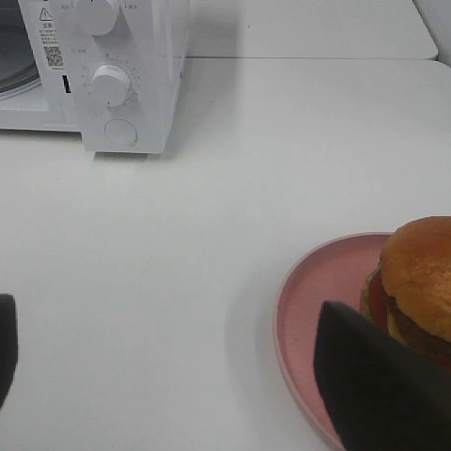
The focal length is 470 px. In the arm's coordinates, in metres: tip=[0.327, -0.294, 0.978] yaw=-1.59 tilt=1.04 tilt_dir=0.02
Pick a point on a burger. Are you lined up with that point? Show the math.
Burger: at (434, 272)
Spot straight below the gripper: below the picture
Error right in the picture ≈ 0.132 m
Error up in the picture ≈ 0.088 m
Picture right, in the arm's axes = (cos(yaw), sin(yaw)) = (cos(-1.59), sin(-1.59)) = (-0.019, -1.000)
Picture up, in the arm's axes = (-sin(yaw), cos(yaw)) = (1.000, -0.019)
Move = error right × picture right + error up × picture up = 0.132 × (-0.019, -1.000) + 0.088 × (1.000, -0.019) = (0.085, -0.134) m
New position = tip + move = (0.327, -0.294) + (0.085, -0.134) = (0.412, -0.428) m
Length of the move = √(0.085² + (-0.134)²) = 0.159 m
Lined up (within 0.02 m)? 0.159 ≥ 0.02, so no
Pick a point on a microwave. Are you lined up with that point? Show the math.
Microwave: at (143, 56)
Spot straight below the gripper: below the picture
Error right in the picture ≈ -0.033 m
Error up in the picture ≈ 0.347 m
Picture right, in the arm's axes = (cos(yaw), sin(yaw)) = (cos(-1.59), sin(-1.59)) = (-0.019, -1.000)
Picture up, in the arm's axes = (-sin(yaw), cos(yaw)) = (1.000, -0.019)
Move = error right × picture right + error up × picture up = -0.033 × (-0.019, -1.000) + 0.347 × (1.000, -0.019) = (0.348, 0.026) m
New position = tip + move = (0.327, -0.294) + (0.348, 0.026) = (0.675, -0.268) m
Length of the move = √(0.348² + 0.026²) = 0.349 m
Lined up (within 0.02 m)? 0.349 ≥ 0.02, so no
